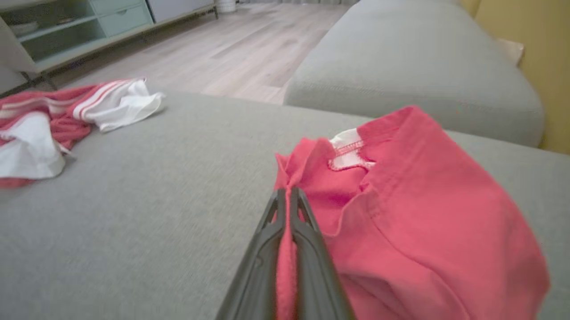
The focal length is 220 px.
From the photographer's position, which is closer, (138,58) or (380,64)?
(380,64)

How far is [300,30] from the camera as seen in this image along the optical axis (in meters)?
2.089

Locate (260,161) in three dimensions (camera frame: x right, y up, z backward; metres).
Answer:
(-0.028, 0.019, -0.252)

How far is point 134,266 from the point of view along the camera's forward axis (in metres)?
0.178

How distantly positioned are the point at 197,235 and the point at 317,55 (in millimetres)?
566

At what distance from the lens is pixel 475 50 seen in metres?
0.553

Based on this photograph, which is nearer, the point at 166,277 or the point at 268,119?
the point at 166,277

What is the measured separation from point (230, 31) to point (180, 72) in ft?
3.386

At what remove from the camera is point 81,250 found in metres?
0.192

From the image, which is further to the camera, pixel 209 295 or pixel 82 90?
pixel 82 90

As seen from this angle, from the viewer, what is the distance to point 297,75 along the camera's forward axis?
21.26 inches

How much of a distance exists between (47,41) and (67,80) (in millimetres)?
275

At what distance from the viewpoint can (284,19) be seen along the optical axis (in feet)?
7.998

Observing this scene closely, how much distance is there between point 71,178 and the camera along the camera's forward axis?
0.846 feet

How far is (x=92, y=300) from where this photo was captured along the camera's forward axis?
0.537 ft

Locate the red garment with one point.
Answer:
(423,209)

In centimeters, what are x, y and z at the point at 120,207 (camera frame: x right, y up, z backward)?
(-16.9, -3.1, -22.0)

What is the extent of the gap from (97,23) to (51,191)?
82.97 inches
